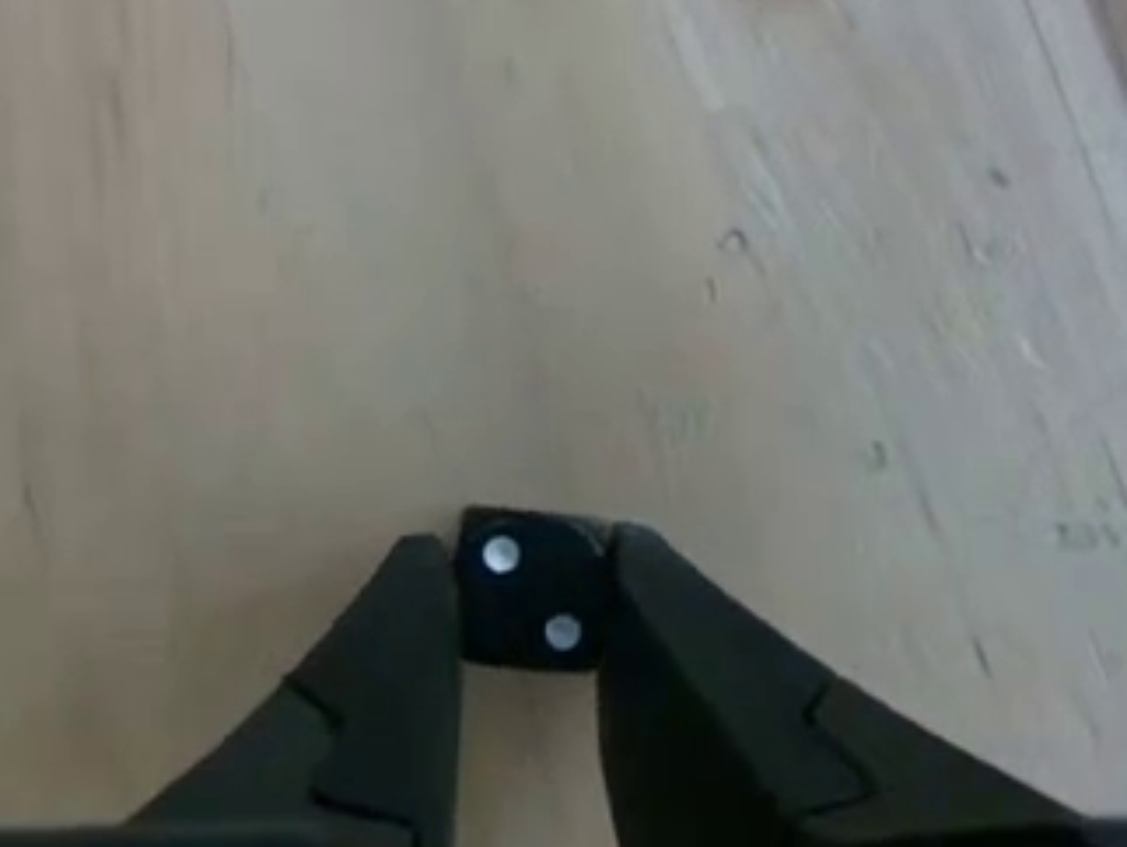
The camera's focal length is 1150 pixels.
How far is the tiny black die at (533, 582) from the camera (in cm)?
10.2
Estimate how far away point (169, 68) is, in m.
0.113
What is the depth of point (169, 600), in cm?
10.8
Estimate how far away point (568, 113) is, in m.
0.114
